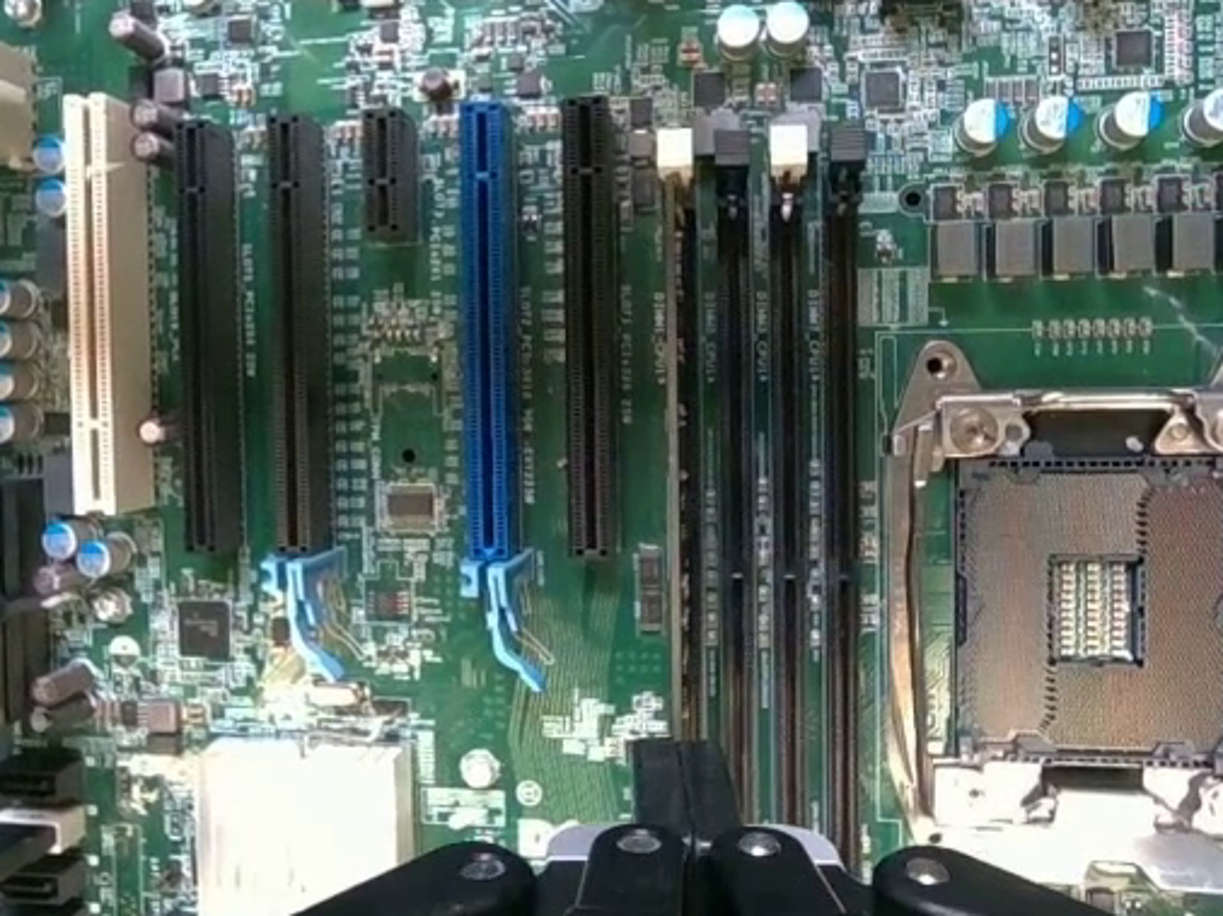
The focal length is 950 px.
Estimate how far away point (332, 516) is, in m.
0.20
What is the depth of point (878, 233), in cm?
18.6
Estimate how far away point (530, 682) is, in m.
0.18
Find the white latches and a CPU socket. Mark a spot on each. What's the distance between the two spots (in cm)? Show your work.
White latches: pixel (675, 151), depth ≈ 17.3 cm
CPU socket: pixel (1100, 605), depth ≈ 18.2 cm
Difference in the image plane ≈ 11.8 cm
Depth difference = 18.2 - 17.3 = 0.9 cm
Distance = √(difference in the image plane² + depth difference²) = √(11.8² + 0.9²) = 11.8 cm
